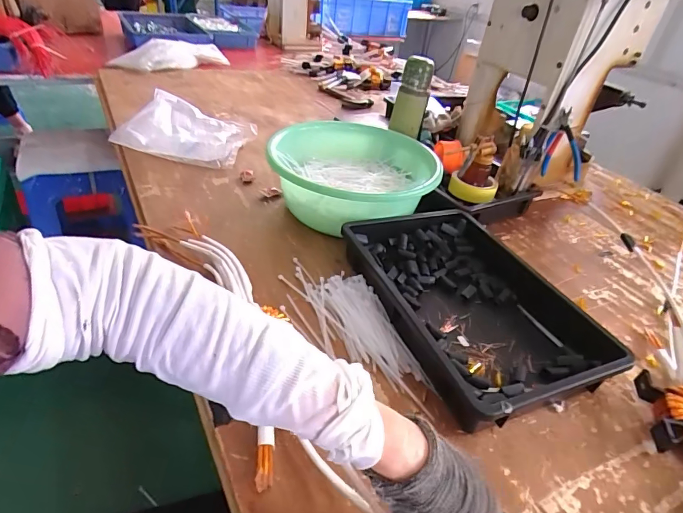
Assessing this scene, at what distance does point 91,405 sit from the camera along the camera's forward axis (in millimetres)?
1220

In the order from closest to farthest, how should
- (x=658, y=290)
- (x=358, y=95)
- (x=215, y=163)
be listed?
(x=658, y=290)
(x=215, y=163)
(x=358, y=95)

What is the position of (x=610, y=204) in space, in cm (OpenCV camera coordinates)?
(63.0, -12.2, 100.3)

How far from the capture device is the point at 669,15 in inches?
77.20

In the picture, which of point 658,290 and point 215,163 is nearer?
point 658,290

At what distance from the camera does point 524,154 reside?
875mm

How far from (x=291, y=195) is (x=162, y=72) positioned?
907 mm

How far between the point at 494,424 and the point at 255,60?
1644 millimetres

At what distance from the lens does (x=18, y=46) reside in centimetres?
121.0

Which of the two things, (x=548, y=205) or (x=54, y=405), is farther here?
(x=54, y=405)

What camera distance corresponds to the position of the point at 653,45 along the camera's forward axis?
2049 mm

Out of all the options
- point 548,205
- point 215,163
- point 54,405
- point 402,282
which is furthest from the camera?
point 54,405

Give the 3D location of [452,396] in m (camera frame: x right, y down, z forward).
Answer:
(0.126, 0.158, 0.485)

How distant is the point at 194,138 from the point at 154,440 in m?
0.859

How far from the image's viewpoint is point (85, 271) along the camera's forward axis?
252mm

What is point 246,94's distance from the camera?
1.324 metres

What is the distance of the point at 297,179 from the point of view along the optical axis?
67.2cm

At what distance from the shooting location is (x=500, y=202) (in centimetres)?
81.8

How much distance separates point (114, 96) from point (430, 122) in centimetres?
82.2

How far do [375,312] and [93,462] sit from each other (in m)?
1.036

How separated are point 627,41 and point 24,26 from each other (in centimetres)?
157.4

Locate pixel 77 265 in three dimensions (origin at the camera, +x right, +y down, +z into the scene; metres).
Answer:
(-0.154, 0.005, 0.251)

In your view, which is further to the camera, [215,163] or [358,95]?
[358,95]
